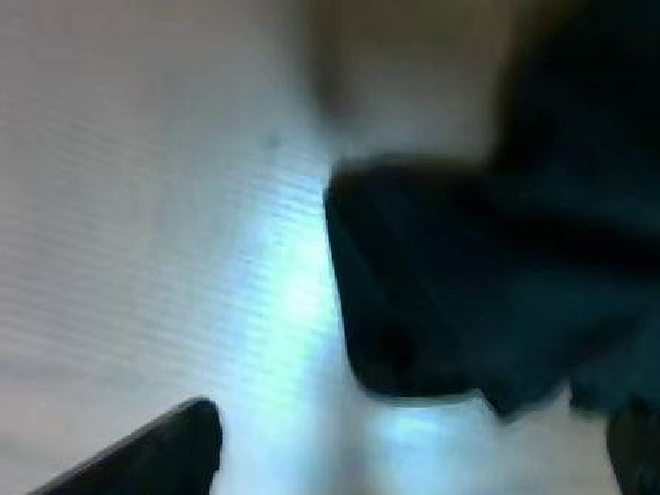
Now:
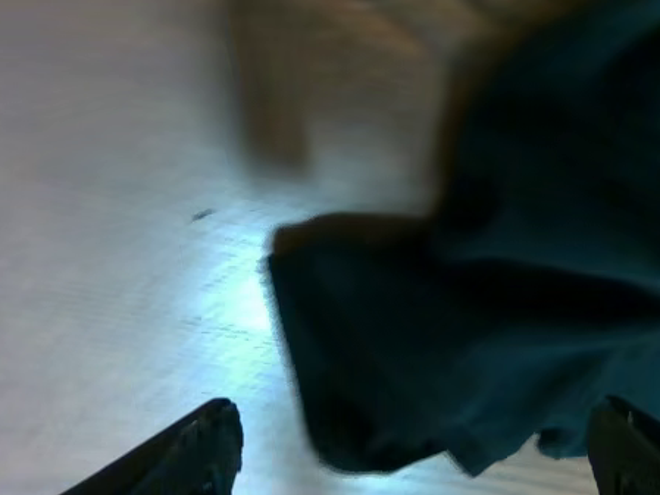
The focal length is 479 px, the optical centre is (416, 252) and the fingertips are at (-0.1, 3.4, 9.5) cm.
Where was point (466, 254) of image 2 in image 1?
[516, 198]
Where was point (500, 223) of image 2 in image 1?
[552, 169]
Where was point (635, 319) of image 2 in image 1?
out of view
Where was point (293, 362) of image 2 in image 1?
[339, 295]
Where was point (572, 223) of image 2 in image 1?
[626, 175]
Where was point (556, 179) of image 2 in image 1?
[613, 132]
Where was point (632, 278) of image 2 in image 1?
out of view
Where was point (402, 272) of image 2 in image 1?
[454, 210]
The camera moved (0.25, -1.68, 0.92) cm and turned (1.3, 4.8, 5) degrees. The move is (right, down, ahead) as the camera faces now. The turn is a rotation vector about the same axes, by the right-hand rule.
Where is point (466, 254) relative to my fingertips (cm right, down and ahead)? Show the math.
Match in image 1: (516, 198)
Lens distortion: small
Without the rotation = (516, 198) rotated by (-1.3, -4.8, -5) degrees = (470, 203)
Shift in y = 203 − 254 = -51 px
Pixels from centre = 203 − 252 = -49 px
Depth = (focal length × move down − pixels from centre × move ahead) ÷ shift = (479 × (-1.68) − (-49) × 0.92) ÷ (-51) = (-804.72 − (-45.08)) ÷ (-51) = -759.64 ÷ (-51) = 14.9 cm
Right of the camera = (x − centre x) × depth ÷ focal length = (466 − 416) × 14.9 ÷ 479 = 1.6 cm
Down from the camera = (y − centre y) × depth ÷ focal length = (254 − 252) × 14.9 ÷ 479 = 0.1 cm
Offset = (right, down, depth) − fingertips = (1.6, 0.1, 14.9) − (-0.1, 3.4, 9.5) = (1.7, -3.3, 5.4) cm
Is that point where the fingertips would close? no
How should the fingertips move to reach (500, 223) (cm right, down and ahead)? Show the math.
Match in image 1: (552, 169)
Lens distortion: small
Without the rotation = (552, 169) rotated by (-1.3, -4.8, -5) degrees = (502, 172)
Shift in y = 172 − 223 = -51 px
Pixels from centre = 172 − 252 = -80 px
Depth = (focal length × move down − pixels from centre × move ahead) ÷ shift = (479 × (-1.68) − (-80) × 0.92) ÷ (-51) = (-804.72 − (-73.6)) ÷ (-51) = -731.12 ÷ (-51) = 14.3 cm
Right of the camera = (x − centre x) × depth ÷ focal length = (500 − 416) × 14.3 ÷ 479 = 2.5 cm
Down from the camera = (y − centre y) × depth ÷ focal length = (223 − 252) × 14.3 ÷ 479 = -0.9 cm
Offset = (right, down, depth) − fingertips = (2.5, -0.9, 14.3) − (-0.1, 3.4, 9.5) = (2.6, -4.3, 4.8) cm
Is that point where the fingertips would close? no
